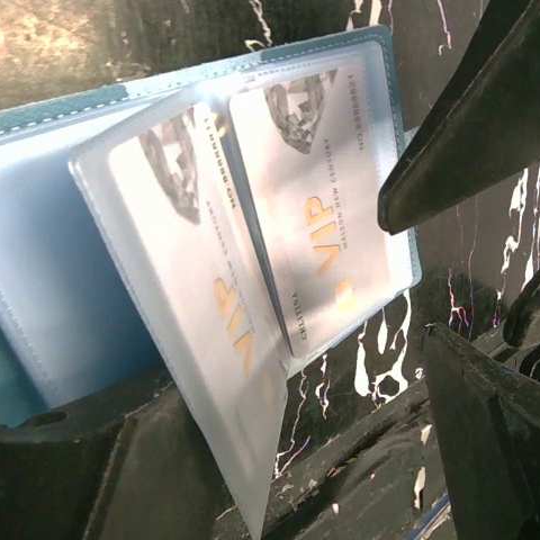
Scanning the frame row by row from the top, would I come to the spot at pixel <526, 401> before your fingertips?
No
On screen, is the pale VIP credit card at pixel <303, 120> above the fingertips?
Yes
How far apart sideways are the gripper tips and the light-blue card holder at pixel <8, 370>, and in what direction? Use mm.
Left: 69 mm
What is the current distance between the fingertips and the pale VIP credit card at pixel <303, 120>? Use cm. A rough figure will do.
6 cm
